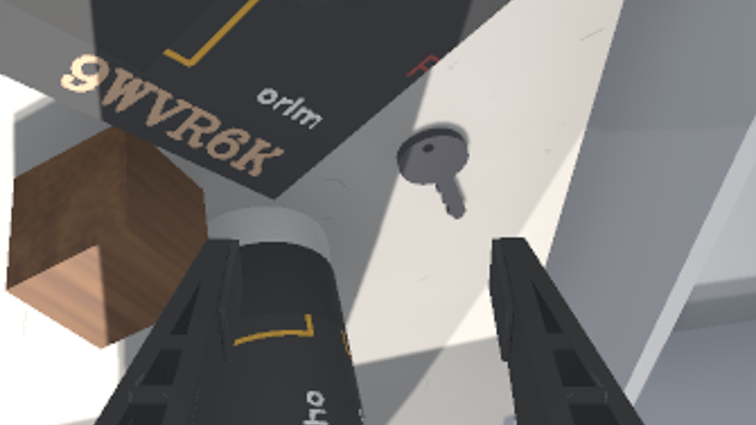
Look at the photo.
Among the bin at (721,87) and the key at (436,163), the end effector's fingertips are closer to the bin.
To be level with the bottle, the gripper must still advance 8.8 centimeters.
In the pointing direction, the distance still to close between the jaws and the cube at (104,236) is 9.7 centimeters.
The horizontal offset in the image from the tool tip to the bottle is 1.9 centimeters left.
